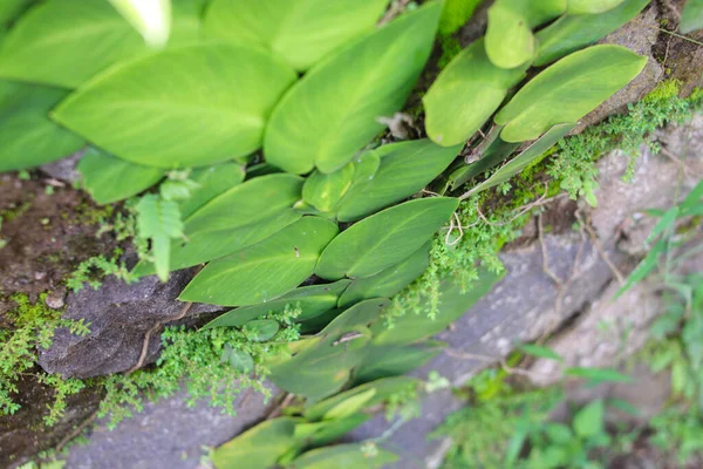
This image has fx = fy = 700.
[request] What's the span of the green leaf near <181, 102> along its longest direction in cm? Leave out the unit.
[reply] 10.2
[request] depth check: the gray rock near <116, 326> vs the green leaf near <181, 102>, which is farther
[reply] gray rock
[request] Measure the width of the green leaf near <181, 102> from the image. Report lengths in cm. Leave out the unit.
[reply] 5.1
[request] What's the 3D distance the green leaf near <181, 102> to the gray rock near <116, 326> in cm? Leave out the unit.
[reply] 17.8
